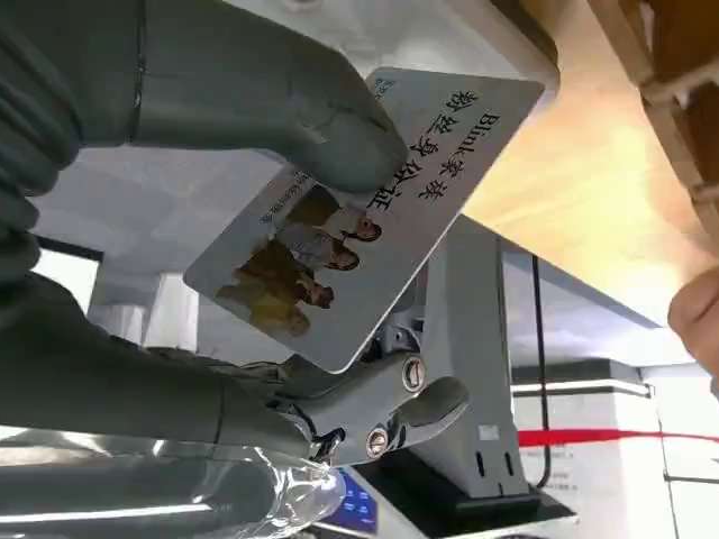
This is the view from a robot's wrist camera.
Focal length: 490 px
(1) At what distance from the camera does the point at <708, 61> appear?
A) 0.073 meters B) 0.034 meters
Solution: A
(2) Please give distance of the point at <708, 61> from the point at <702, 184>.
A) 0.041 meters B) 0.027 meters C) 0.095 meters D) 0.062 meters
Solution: B
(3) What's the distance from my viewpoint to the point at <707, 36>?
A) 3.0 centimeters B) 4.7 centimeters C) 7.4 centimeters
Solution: C
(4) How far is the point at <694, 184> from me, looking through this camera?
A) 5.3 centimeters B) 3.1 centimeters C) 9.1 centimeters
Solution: C
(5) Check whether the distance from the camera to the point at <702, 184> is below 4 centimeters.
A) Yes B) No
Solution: B
